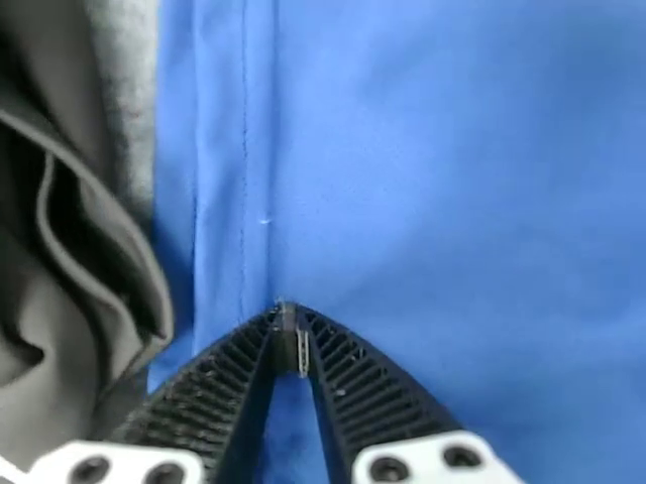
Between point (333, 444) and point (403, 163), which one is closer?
point (333, 444)

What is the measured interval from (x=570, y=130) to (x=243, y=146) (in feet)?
0.27

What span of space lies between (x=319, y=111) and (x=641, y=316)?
10.1 centimetres

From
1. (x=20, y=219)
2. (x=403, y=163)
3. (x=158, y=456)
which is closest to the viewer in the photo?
(x=158, y=456)

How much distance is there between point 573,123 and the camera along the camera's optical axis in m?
0.12

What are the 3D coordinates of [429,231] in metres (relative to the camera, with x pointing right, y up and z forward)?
(0.031, 0.002, 0.120)

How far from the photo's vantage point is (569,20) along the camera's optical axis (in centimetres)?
11.0

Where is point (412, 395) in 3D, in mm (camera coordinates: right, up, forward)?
(19, -30, 88)

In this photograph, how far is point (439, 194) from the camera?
0.390 feet

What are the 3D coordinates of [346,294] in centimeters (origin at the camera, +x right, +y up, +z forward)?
(0.9, -1.5, 12.2)

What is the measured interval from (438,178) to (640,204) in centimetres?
5.2

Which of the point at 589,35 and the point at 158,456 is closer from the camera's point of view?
the point at 158,456

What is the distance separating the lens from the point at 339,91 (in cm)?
11.5

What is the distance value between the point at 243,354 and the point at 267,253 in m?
0.03

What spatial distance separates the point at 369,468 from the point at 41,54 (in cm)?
10.5

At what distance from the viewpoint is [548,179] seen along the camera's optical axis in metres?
0.12

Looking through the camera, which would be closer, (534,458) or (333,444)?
(333,444)

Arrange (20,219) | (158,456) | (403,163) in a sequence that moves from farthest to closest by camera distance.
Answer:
(403,163) > (20,219) > (158,456)

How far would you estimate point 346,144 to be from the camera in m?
0.12

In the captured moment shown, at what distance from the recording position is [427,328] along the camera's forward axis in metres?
0.12

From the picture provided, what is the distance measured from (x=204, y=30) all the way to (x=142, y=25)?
1.6 cm

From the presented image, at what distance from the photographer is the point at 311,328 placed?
4.34 inches

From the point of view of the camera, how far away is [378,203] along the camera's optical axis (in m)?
0.12
